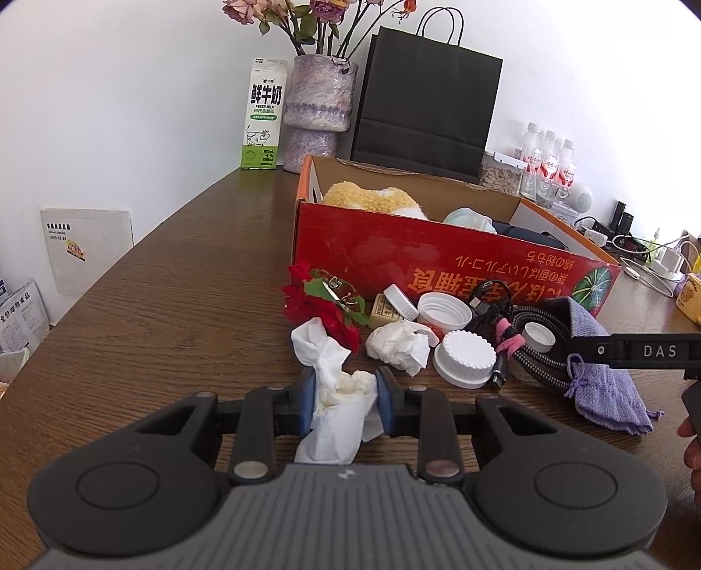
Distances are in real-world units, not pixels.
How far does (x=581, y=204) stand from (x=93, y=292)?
961 mm

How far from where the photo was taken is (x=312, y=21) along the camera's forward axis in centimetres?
44.4

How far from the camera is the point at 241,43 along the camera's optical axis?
0.539m

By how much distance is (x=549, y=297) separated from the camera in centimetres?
26.1

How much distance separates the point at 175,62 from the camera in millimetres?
543

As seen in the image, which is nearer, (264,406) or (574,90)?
(264,406)

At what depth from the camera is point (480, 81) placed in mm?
498

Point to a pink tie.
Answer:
(512, 342)

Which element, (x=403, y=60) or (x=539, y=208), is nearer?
(x=539, y=208)

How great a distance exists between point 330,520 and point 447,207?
1.493ft

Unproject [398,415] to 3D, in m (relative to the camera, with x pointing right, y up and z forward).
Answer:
(0.016, -0.039, 0.097)

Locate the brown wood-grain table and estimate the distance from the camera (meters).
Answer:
(175, 307), 0.206 meters

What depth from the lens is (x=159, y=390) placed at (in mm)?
146

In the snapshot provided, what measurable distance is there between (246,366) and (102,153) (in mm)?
865

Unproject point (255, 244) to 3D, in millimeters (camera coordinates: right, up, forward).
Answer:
(-91, 48, 311)

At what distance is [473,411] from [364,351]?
111 mm

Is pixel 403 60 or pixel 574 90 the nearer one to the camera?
pixel 403 60

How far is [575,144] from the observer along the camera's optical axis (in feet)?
2.123

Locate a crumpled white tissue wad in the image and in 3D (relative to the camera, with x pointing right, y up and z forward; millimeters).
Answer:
(338, 395), at (-4, -40, 124)

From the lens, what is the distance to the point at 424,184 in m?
0.425
